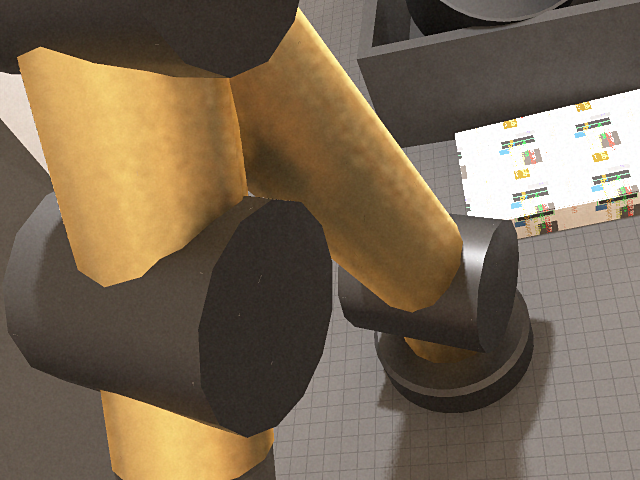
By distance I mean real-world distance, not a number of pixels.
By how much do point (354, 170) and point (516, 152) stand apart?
37.4cm

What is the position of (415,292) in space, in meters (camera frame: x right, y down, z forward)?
(0.059, 0.033, 0.458)

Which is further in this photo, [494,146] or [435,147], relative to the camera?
[435,147]

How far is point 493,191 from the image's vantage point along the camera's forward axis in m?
0.651

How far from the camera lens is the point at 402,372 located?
56.1cm

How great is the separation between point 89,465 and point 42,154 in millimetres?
827

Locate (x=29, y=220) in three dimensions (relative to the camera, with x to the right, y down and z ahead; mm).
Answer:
(-119, -8, 302)

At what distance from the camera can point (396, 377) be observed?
563 mm

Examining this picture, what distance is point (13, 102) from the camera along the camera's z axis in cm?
177.5

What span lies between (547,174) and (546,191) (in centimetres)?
2.0

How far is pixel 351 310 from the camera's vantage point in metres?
0.522

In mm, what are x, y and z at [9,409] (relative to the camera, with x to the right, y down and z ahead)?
(-706, 385, 1678)

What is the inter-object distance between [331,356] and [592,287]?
0.222 metres

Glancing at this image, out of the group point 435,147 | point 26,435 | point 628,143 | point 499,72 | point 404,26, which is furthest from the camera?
point 26,435

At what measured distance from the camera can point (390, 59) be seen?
681 millimetres

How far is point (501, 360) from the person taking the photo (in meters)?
0.541

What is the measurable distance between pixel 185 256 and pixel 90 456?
1404 millimetres

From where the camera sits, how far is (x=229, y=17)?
219 millimetres

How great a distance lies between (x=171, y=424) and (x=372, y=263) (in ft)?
0.534

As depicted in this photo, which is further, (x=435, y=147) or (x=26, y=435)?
(x=26, y=435)

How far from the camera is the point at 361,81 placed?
861 millimetres

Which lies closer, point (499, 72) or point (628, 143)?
point (628, 143)

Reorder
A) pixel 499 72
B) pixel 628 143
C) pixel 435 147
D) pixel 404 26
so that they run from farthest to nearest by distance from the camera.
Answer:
pixel 404 26
pixel 435 147
pixel 499 72
pixel 628 143
